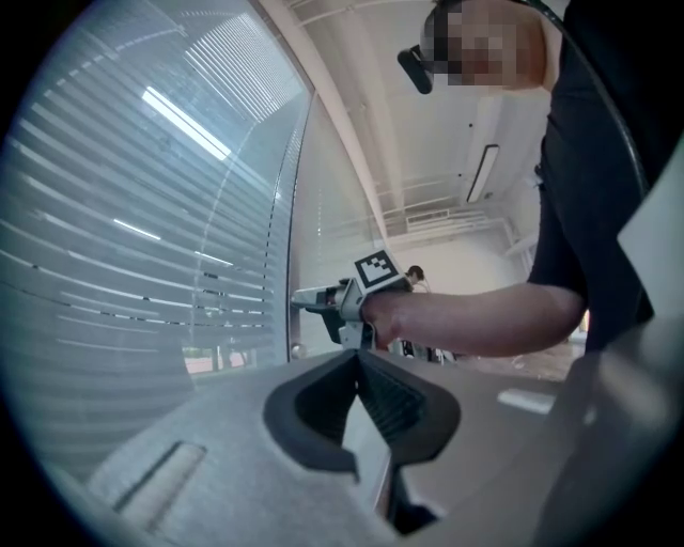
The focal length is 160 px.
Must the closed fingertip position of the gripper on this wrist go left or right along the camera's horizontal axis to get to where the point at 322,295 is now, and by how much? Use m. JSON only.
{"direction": "left", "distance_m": 0.042}

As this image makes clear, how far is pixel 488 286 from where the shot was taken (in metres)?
2.70

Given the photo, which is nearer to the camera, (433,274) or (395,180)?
(395,180)

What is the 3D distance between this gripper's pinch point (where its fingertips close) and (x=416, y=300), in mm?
125

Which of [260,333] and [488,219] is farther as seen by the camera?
[488,219]

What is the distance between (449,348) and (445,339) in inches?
0.72

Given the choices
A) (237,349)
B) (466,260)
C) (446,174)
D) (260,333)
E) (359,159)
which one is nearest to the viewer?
(237,349)

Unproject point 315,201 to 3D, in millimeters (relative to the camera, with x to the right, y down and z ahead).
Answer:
(-95, -239, 524)

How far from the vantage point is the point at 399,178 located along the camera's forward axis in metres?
2.62

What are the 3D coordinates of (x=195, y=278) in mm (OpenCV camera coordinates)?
(-200, 10, 172)

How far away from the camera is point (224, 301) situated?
21.0 centimetres

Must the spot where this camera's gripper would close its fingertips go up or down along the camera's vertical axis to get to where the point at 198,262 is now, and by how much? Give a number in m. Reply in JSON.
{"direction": "up", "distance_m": 0.065}

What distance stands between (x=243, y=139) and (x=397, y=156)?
2711mm

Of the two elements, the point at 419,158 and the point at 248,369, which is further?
the point at 419,158

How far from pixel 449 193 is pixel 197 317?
394.6 cm

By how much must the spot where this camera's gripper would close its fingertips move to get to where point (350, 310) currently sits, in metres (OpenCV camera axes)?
(0.001, 0.001, 0.106)

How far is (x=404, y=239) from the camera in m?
3.30

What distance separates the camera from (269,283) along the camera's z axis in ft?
0.98

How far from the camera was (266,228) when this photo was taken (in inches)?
12.27

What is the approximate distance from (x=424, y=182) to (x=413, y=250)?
150.0 centimetres

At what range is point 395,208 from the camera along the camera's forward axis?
3365 millimetres

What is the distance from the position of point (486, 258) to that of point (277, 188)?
4.15 m

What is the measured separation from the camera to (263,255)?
0.969 feet

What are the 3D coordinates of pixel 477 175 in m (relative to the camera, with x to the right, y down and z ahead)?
(1.884, -1.344, 1.692)

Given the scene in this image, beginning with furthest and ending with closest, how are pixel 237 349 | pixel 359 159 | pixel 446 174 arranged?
pixel 446 174, pixel 359 159, pixel 237 349

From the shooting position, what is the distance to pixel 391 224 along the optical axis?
3.61 meters

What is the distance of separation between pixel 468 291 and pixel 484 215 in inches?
65.67
